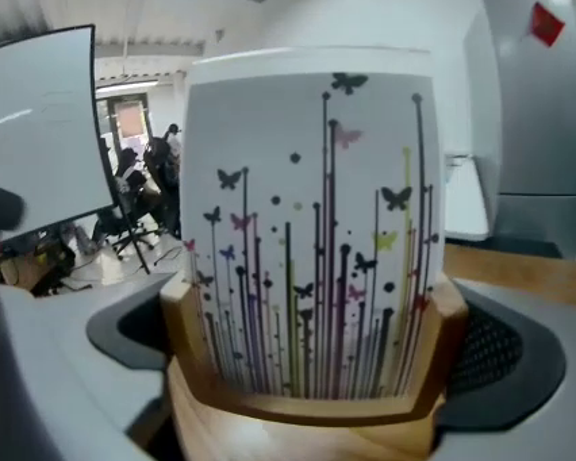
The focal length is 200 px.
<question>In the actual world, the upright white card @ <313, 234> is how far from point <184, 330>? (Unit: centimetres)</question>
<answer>6.9 cm</answer>
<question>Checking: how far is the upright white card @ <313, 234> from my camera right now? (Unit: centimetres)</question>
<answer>7.4 cm</answer>
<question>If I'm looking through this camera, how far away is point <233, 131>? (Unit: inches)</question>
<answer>2.8 in</answer>
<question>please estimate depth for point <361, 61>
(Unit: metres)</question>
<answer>0.057 m</answer>
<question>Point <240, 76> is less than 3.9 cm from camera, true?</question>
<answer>no</answer>
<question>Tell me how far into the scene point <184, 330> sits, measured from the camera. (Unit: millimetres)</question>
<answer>84 mm</answer>
